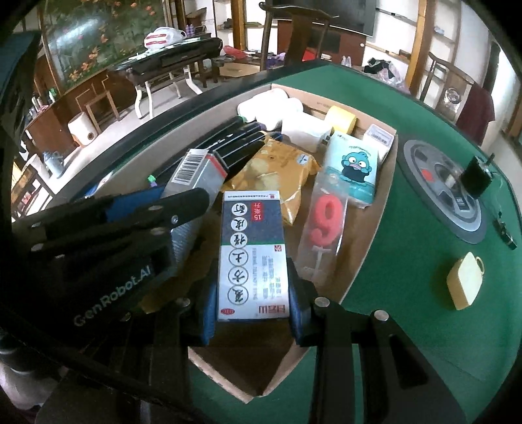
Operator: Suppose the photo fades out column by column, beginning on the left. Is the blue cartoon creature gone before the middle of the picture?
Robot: No
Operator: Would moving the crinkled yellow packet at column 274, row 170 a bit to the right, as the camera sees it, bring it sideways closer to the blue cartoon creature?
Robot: Yes
